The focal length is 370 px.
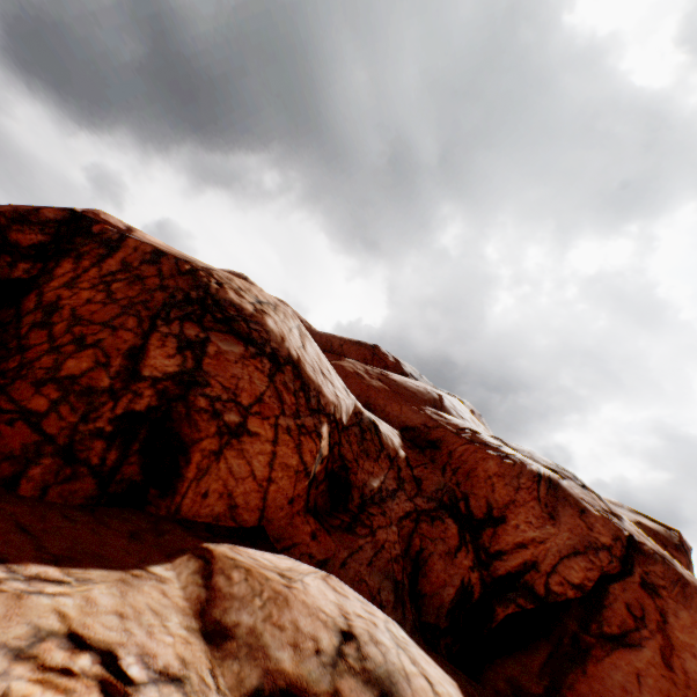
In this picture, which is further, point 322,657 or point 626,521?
point 626,521

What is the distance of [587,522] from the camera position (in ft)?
43.2

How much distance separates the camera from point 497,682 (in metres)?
11.9

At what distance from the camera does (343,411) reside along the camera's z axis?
452 inches

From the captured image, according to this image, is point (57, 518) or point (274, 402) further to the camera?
point (274, 402)

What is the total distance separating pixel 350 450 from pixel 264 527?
11.9 feet

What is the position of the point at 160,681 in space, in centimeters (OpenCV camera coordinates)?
(-216, 384, 423)

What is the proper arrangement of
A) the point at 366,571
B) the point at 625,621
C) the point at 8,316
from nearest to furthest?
the point at 8,316 < the point at 366,571 < the point at 625,621

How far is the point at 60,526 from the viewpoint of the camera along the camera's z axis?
227 inches

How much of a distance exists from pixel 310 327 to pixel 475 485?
15.7m

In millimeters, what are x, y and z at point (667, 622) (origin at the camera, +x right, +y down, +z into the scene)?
(10866, 9352, 12420)

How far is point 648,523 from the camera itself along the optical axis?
72.3 ft

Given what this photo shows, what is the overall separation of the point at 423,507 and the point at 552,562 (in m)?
4.67

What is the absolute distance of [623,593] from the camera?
508 inches

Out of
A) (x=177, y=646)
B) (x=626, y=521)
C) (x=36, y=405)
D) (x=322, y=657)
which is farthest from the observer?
(x=626, y=521)

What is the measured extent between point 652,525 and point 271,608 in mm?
26285

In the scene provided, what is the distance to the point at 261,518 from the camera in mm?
8732

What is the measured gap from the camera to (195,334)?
331 inches

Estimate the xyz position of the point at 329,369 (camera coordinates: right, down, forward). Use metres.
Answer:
(-0.63, 0.75, 12.36)

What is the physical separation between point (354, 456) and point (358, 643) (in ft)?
19.9

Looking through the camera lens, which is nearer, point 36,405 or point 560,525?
point 36,405

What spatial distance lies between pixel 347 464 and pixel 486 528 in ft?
18.5

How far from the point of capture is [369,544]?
34.3 feet
